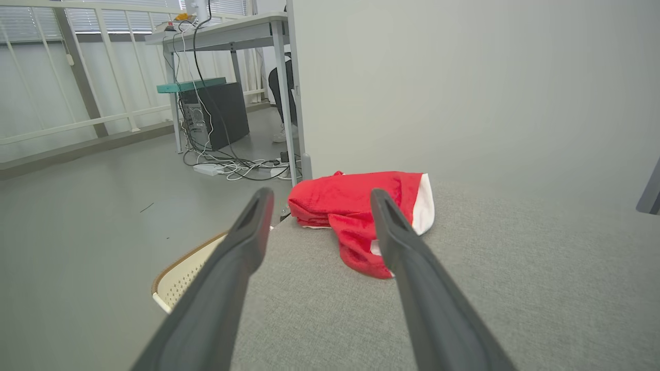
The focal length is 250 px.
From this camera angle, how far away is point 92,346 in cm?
60.5

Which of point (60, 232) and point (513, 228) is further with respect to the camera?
point (60, 232)

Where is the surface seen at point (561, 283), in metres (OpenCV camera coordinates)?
(0.231, 0.102, 0.241)

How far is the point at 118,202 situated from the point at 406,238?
1637 mm

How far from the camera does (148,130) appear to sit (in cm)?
235.4

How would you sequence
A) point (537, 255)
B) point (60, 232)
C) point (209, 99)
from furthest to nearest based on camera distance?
point (209, 99) → point (60, 232) → point (537, 255)

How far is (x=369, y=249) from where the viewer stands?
0.29 m

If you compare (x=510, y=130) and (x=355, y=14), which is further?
(x=355, y=14)

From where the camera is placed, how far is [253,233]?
7.9 centimetres

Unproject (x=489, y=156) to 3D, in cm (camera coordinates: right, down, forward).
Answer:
(43.6, -6.5, 67.8)

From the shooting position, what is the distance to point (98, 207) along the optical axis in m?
1.24

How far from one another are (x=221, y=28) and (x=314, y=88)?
1.852ft

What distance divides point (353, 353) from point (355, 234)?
121 mm

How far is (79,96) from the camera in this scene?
195.0cm

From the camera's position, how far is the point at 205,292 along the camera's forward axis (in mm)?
62

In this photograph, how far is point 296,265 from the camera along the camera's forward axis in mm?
305

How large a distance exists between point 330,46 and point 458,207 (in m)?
0.66

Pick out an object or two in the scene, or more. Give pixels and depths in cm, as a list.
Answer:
- garment (356, 206): 34.7 cm
